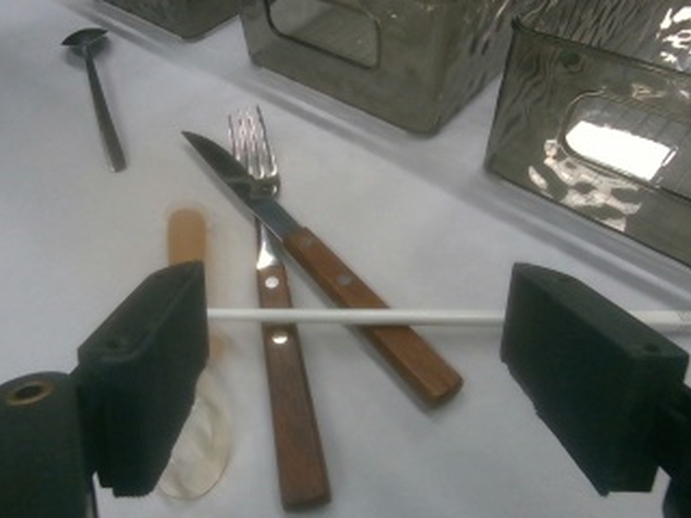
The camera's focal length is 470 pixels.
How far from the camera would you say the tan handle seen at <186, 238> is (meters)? 0.212 meters
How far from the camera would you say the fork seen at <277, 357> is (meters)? 0.179 meters
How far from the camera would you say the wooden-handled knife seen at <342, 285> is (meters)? 0.196 meters
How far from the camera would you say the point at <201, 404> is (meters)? 0.177 meters
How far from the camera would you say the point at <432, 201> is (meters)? 0.239 meters
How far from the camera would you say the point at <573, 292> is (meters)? 0.087 meters
